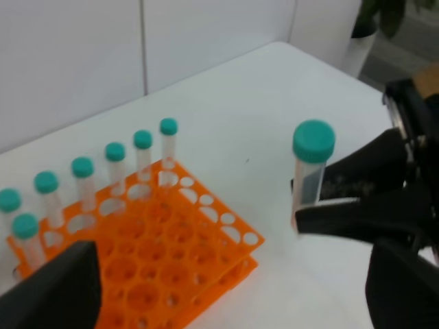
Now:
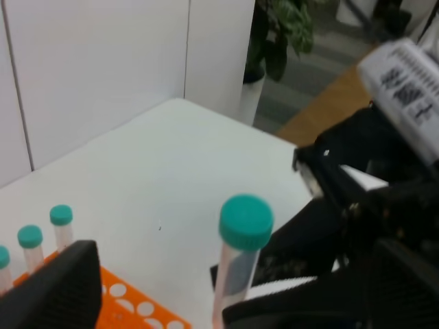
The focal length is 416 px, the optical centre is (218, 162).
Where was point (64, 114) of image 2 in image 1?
[176, 46]
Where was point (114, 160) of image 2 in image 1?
[215, 93]
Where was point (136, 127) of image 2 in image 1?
[238, 66]
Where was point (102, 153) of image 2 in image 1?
[205, 86]
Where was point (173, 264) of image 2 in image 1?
[256, 188]
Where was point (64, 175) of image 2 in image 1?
[171, 101]
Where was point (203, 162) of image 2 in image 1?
[296, 105]
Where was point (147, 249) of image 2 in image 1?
[235, 172]
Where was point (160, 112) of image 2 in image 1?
[262, 54]
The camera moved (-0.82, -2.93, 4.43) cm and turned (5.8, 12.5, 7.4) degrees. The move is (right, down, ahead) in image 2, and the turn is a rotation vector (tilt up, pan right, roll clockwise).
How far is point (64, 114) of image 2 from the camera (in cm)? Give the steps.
In image 1: (176, 46)
Lens distortion: small
Corrected for the turn = (176, 46) rotated by (-5.8, -12.5, -7.4) degrees = (70, 98)
Parallax in y = 98 − 114 = -16 px
Pixels from centre = 98 − 162 = -64 px
Depth = (focal length × move down − pixels from centre × move ahead) ÷ parallax = (416 × (-2.93) − (-64) × 4.43) ÷ (-16) = (-1218.88 − (-283.52)) ÷ (-16) = -935.36 ÷ (-16) = 58.5 cm
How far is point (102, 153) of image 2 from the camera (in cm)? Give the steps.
In image 1: (205, 86)
Lens distortion: small
Corrected for the turn = (205, 86) rotated by (-5.8, -12.5, -7.4) degrees = (106, 135)
Parallax in y = 135 − 153 = -18 px
Pixels from centre = 135 − 162 = -27 px
Depth = (focal length × move down − pixels from centre × move ahead) ÷ parallax = (416 × (-2.93) − (-27) × 4.43) ÷ (-18) = (-1218.88 − (-119.61)) ÷ (-18) = -1099.27 ÷ (-18) = 61.1 cm
